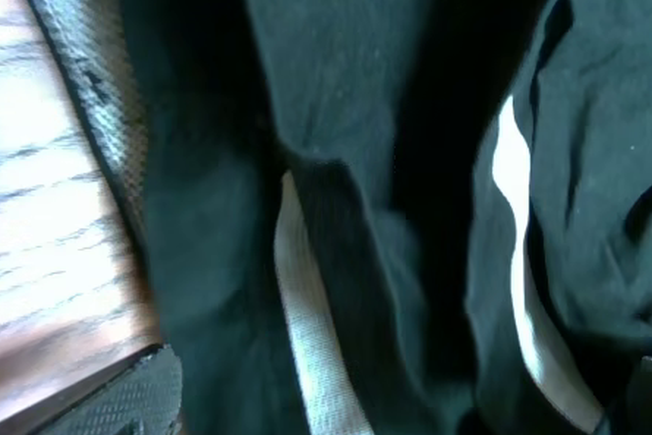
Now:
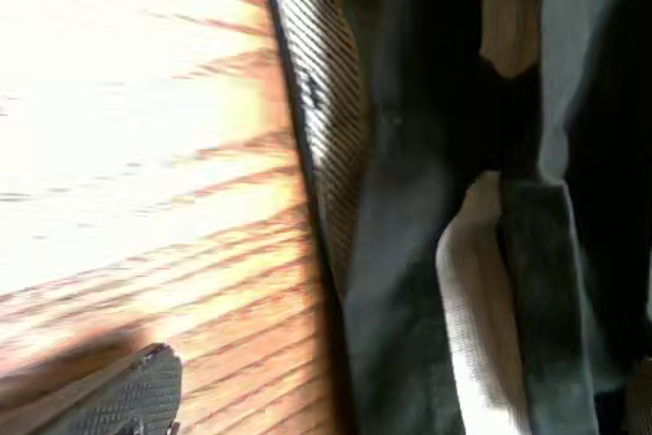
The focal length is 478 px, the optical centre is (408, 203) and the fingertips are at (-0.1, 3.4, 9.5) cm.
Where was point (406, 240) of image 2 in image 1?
[219, 246]
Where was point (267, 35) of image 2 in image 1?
[22, 25]
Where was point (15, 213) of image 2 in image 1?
out of view
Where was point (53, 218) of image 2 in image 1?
out of view
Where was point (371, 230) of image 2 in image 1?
[163, 242]
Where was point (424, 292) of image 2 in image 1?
[260, 303]
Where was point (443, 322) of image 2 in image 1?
[286, 338]
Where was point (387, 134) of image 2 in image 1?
[164, 124]
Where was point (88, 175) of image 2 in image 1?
out of view
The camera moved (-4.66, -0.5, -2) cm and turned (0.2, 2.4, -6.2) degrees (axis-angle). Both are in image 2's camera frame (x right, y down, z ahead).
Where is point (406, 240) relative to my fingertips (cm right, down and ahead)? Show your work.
Same point in image 1: (219, 246)
Lens distortion: small
With the camera's turn undone = (219, 246) rotated by (-0.2, -2.4, 6.2) degrees = (192, 226)
Parallax in x = 192 − 406 = -214 px
Pixels from centre = 192 − 408 = -216 px
Depth = (focal length × move right − pixels from centre × move ahead) ÷ parallax = (478 × (-4.66) − (-216) × (-2)) ÷ (-214) = (-2227.48 − 432) ÷ (-214) = -2659.48 ÷ (-214) = 12.4 cm
Right of the camera = (x − centre x) × depth ÷ focal length = (406 − 408) × 12.4 ÷ 478 = -0.1 cm
Down from the camera = (y − centre y) × depth ÷ focal length = (240 − 203) × 12.4 ÷ 478 = 1.0 cm
Offset = (right, down, depth) − fingertips = (-0.1, 1.0, 12.4) − (-0.1, 3.4, 9.5) = (0.0, -2.4, 2.9) cm
Between the fingers? no
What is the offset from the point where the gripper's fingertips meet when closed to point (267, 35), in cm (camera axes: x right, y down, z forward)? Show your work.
Same point in image 1: (22, 25)
Lens distortion: small
With the camera's turn undone = (22, 25) rotated by (-0.2, -2.4, 6.2) degrees = (11, -22)
Parallax in x = 11 − 267 = -256 px
Pixels from centre = 11 − 408 = -397 px
Depth = (focal length × move right − pixels from centre × move ahead) ÷ parallax = (478 × (-4.66) − (-397) × (-2)) ÷ (-256) = (-2227.48 − 794) ÷ (-256) = -3021.48 ÷ (-256) = 11.8 cm
Right of the camera = (x − centre x) × depth ÷ focal length = (267 − 408) × 11.8 ÷ 478 = -3.5 cm
Down from the camera = (y − centre y) × depth ÷ focal length = (35 − 203) × 11.8 ÷ 478 = -4.1 cm
Offset = (right, down, depth) − fingertips = (-3.5, -4.1, 11.8) − (-0.1, 3.4, 9.5) = (-3.4, -7.5, 2.3) cm
Between the fingers? no
